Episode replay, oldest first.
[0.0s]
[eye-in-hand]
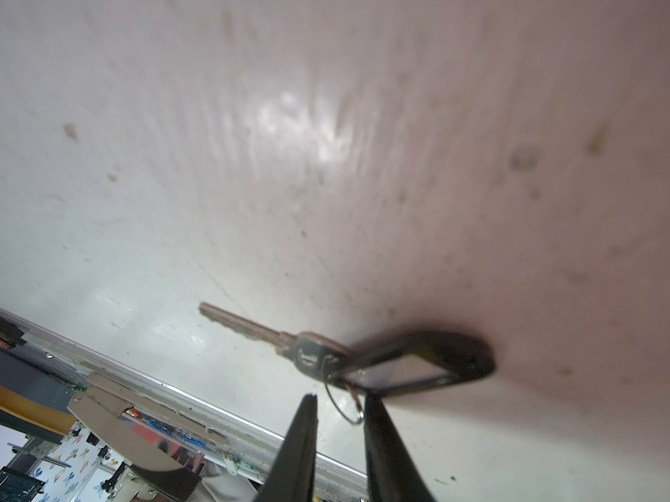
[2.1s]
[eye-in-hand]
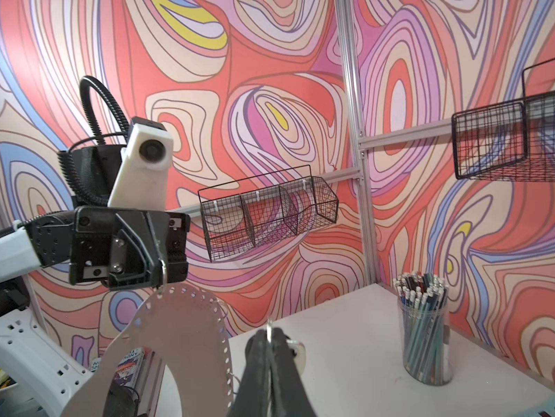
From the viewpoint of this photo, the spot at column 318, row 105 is 76.0 cm away.
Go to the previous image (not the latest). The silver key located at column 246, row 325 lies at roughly 9.1 cm from the camera.
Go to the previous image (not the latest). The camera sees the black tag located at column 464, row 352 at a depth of 5.9 cm.
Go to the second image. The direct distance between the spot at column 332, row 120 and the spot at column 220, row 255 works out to 54.6 cm.
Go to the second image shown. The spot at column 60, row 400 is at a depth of 34.1 cm.
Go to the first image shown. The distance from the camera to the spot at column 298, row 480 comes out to 6.2 cm.
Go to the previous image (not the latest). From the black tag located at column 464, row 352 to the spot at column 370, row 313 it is 2.1 cm.
